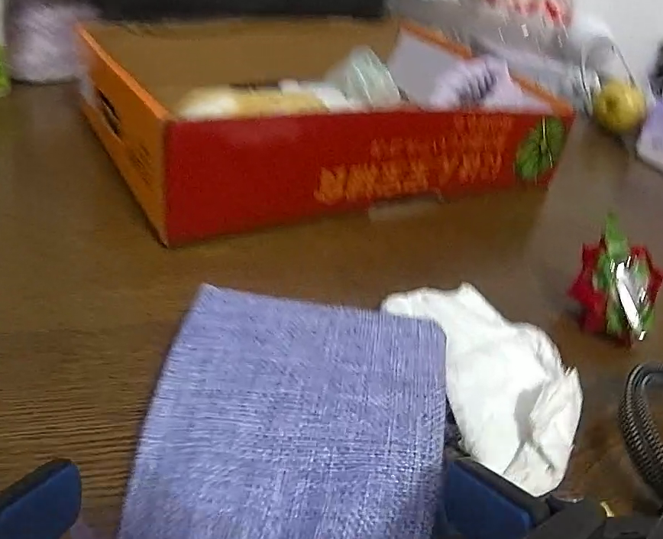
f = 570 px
Distance of the lilac woven cloth pouch located at [289, 449] from the lens? [inches] Answer: 6.4 inches
How far from the camera would you say the point at [491, 401] is? [inches] Answer: 8.6 inches
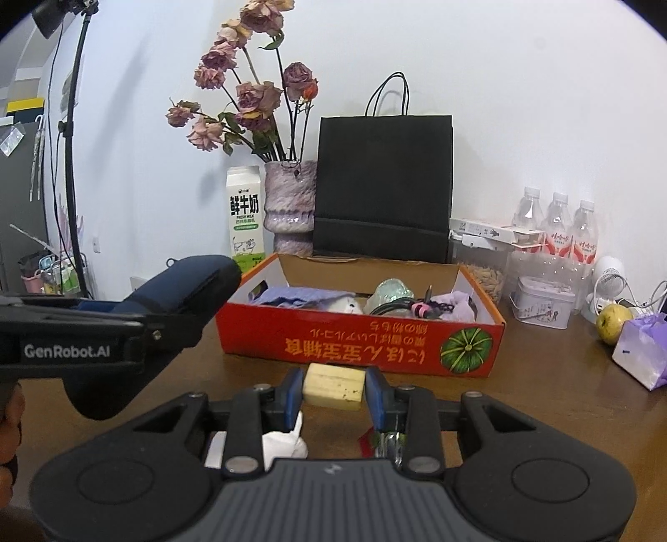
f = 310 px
Distance of the blue case located at [166, 299] from the lens? [inches] Answer: 6.2 inches
How far from the camera would you say the small pale yellow block located at [334, 385] is? [inches] Answer: 4.9 inches
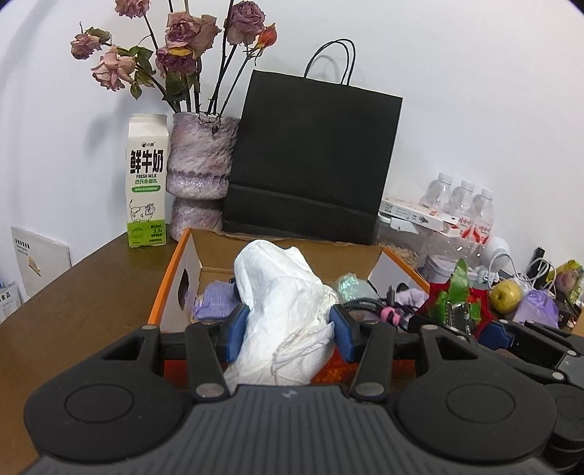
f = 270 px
Distance of the orange box located at [166, 289] from the lens? [inches] Answer: 9.2 inches
How far from the camera would you say the point at [302, 42] is? [inches] Answer: 17.2 inches
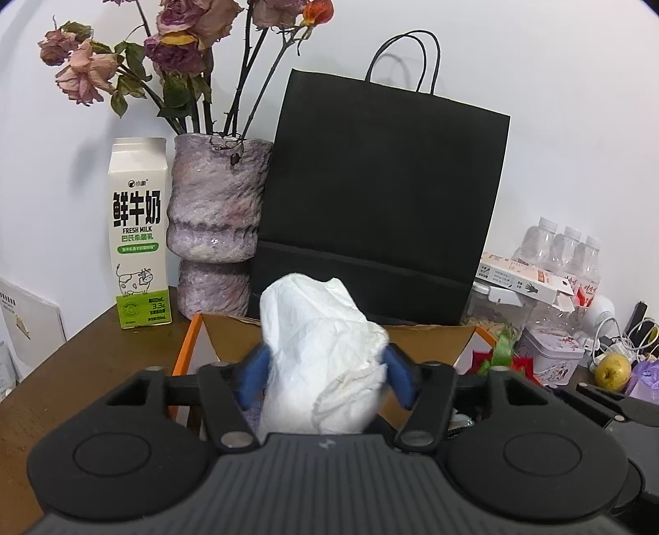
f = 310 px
Distance of the black paper bag located at [379, 198] from the lens? [inches] Answer: 12.5 inches
How far from the camera would you say the crumpled white tissue wad located at [321, 329] is? [inches] Answer: 5.5 inches
